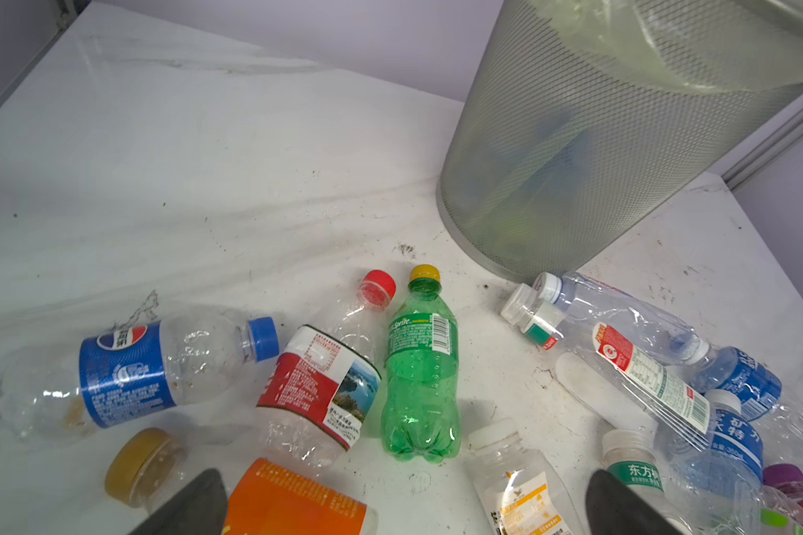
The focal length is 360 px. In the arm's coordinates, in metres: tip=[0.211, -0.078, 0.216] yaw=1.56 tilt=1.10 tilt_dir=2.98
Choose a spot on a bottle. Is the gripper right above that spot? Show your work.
Bottle: pixel (420, 411)
Where the gripper would land: (336, 531)
Offset right in the picture ≈ 0.054 m
Offset up in the picture ≈ 0.070 m
Picture right, in the arm's axes = (cos(yaw), sin(yaw)) = (cos(1.56), sin(1.56)) = (0.011, 1.000)
Picture up, in the arm's axes = (-sin(yaw), cos(yaw)) = (-1.000, 0.011)
Move = offset right × picture right + offset up × picture up = 0.054 × (0.011, 1.000) + 0.070 × (-1.000, 0.011) = (-0.069, 0.055) m
New position = tip + move = (0.211, -0.078) + (-0.069, 0.055) = (0.142, -0.023) m
Distance to move = √((-0.069)² + 0.055²) = 0.088 m
Lined up (within 0.02 m)? 0.088 ≥ 0.02, so no
